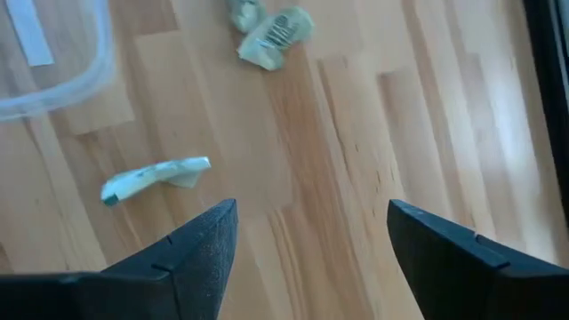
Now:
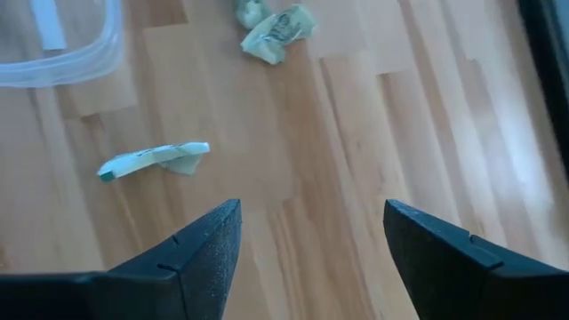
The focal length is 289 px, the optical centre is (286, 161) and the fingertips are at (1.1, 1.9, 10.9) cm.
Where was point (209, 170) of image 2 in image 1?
[211, 183]
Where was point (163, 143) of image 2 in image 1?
[163, 159]
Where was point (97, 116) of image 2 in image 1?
[93, 133]
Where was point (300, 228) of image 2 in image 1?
[300, 232]
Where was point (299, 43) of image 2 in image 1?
[296, 45]
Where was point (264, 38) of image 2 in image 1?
[261, 43]
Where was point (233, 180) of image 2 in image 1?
[235, 191]
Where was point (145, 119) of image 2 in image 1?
[143, 135]
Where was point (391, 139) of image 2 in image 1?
[389, 139]
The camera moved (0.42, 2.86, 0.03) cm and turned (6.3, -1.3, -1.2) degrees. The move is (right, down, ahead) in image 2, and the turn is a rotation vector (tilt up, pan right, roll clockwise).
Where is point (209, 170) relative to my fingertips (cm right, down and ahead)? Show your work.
In image 1: (211, 183)
Lens distortion: small
Without the rotation = (211, 183) rotated by (-6.3, 1.3, 1.2) degrees = (216, 214)
Parallax in y = 214 - 170 = 44 px
Pixels from centre = 214 - 161 = 53 px
Depth = (focal length * move down - pixels from centre * move ahead) / parallax = (289 * 2.86 - 53 * 0.03) / 44 = (826.54 - 1.59) / 44 = 824.95 / 44 = 18.7 cm
Right of the camera = (x - centre x) * depth / focal length = (209 - 286) * 18.7 / 289 = -5.0 cm
Down from the camera = (y - centre y) * depth / focal length = (170 - 161) * 18.7 / 289 = 0.6 cm
From the fingertips = (right, down, depth) - fingertips = (-5.0, 0.6, 18.7) - (1.1, 1.9, 10.9) = (-6.1, -1.3, 7.8) cm
Would the fingertips close on that exact spot? no
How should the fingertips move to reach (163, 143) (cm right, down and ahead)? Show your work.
In image 1: (163, 159)
Lens distortion: small
Without the rotation = (163, 159) rotated by (-6.3, 1.3, 1.2) degrees = (170, 188)
Parallax in y = 188 - 143 = 45 px
Pixels from centre = 188 - 161 = 27 px
Depth = (focal length * move down - pixels from centre * move ahead) / parallax = (289 * 2.86 - 27 * 0.03) / 45 = (826.54 - 0.81) / 45 = 825.73 / 45 = 18.3 cm
Right of the camera = (x - centre x) * depth / focal length = (163 - 286) * 18.3 / 289 = -7.8 cm
Down from the camera = (y - centre y) * depth / focal length = (143 - 161) * 18.3 / 289 = -1.1 cm
From the fingertips = (right, down, depth) - fingertips = (-7.8, -1.1, 18.3) - (1.1, 1.9, 10.9) = (-8.9, -3.0, 7.4) cm
Would the fingertips close on that exact spot? no
